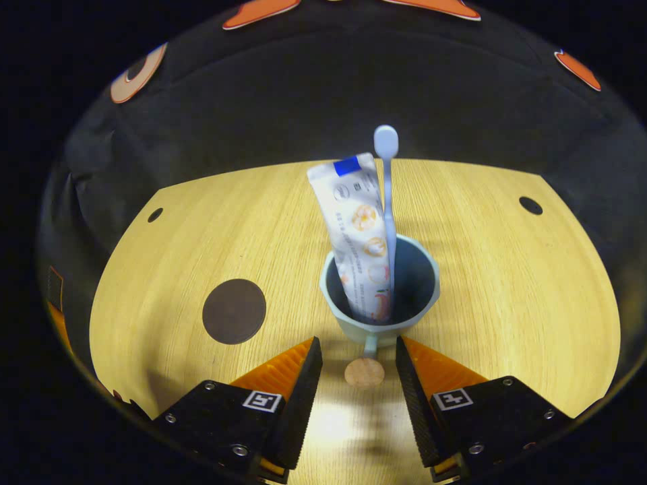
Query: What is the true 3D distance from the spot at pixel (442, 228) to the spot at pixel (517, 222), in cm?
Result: 14.5 cm
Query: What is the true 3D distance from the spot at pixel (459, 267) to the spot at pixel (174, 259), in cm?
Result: 42.0 cm
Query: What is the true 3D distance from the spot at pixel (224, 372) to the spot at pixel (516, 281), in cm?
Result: 36.5 cm
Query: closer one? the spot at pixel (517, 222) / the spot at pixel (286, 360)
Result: the spot at pixel (286, 360)
